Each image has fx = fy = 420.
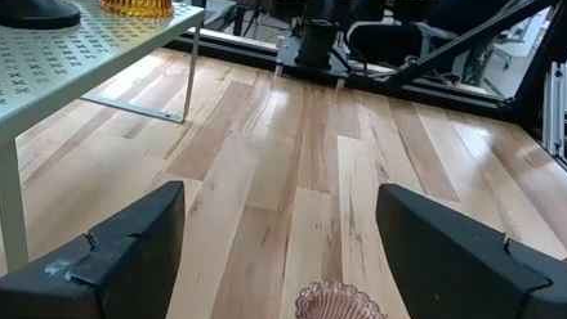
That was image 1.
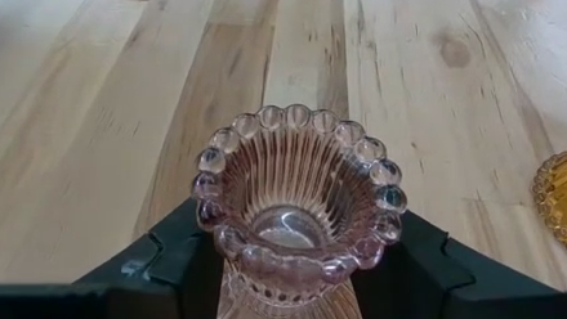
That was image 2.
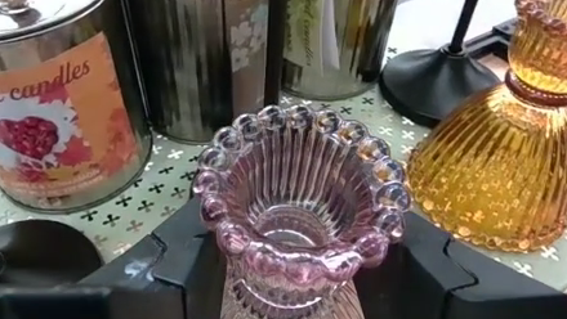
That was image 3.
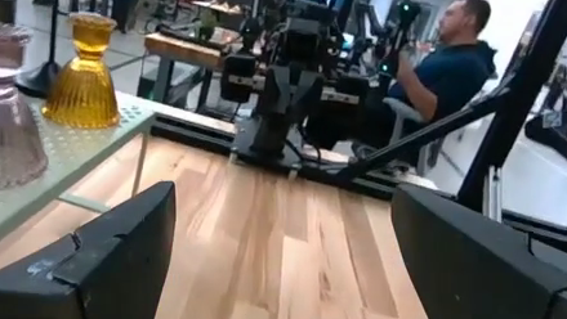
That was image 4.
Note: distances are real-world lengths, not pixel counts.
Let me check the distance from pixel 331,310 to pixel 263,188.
27.3 cm.
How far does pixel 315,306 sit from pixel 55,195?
29.9 cm.
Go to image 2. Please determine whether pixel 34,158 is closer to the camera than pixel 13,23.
Yes.
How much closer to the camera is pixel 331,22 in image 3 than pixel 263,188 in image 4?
50.0 cm.
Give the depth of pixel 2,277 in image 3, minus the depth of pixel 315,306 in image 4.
-32.5 cm.
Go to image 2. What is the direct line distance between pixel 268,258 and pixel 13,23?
28.0 cm.
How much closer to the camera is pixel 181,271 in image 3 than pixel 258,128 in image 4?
75.2 cm.
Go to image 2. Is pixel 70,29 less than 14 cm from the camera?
No.
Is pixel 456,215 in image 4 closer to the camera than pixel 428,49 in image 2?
Yes.
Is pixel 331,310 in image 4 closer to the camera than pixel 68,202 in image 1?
No.
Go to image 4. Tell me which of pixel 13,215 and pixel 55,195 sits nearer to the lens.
Pixel 13,215.
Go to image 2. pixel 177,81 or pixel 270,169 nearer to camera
Pixel 270,169.
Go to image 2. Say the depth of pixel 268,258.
7.6 cm.
